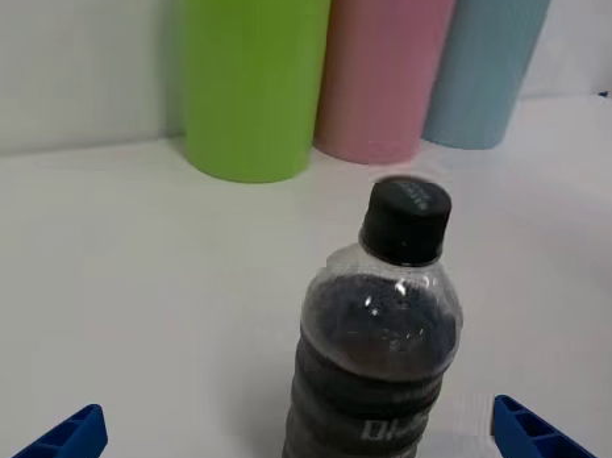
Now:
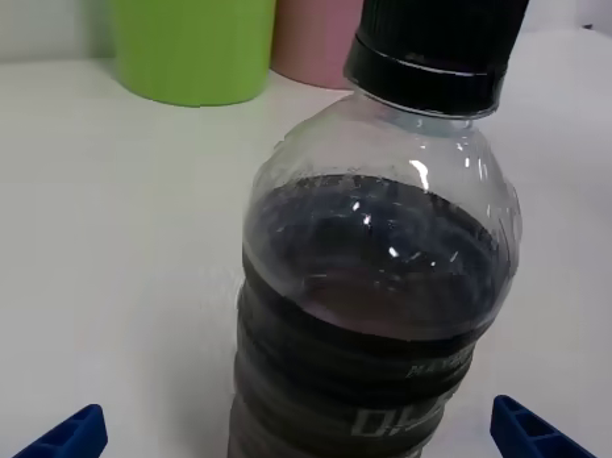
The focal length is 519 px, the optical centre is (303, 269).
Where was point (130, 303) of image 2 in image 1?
[209, 347]
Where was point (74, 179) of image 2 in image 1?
[161, 247]
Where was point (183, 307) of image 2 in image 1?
[247, 351]
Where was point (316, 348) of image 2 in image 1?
[342, 383]
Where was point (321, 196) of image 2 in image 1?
[345, 301]
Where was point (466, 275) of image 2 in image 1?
[425, 346]
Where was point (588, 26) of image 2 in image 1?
[604, 94]
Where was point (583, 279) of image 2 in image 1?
[564, 335]
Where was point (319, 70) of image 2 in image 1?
[353, 148]
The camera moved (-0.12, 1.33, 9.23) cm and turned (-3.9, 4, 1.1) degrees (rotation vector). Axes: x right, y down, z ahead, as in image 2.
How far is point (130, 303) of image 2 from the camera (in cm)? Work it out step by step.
Same point in image 1: (209, 347)
Lens distortion: small
Without the rotation = (209, 347) rotated by (3.9, -4, -1.1) degrees = (173, 314)
Disparity in x = 173 - 130 = 43 px
Pixels from centre = 173 - 303 = -130 px
Depth = (focal length * move right - pixels from centre * move ahead) / disparity = (519 * (-0.12) - (-130) * 9.23) / 43 = (-62.28 - (-1199.9)) / 43 = 1137.62 / 43 = 26.5 cm
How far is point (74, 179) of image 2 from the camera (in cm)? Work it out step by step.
Same point in image 1: (161, 247)
Lens distortion: small
Without the rotation = (161, 247) rotated by (3.9, -4, -1.1) degrees = (120, 214)
Disparity in x = 120 - 74 = 46 px
Pixels from centre = 120 - 303 = -183 px
Depth = (focal length * move right - pixels from centre * move ahead) / disparity = (519 * (-0.12) - (-183) * 9.23) / 46 = (-62.28 - (-1689.09)) / 46 = 1626.81 / 46 = 35.4 cm
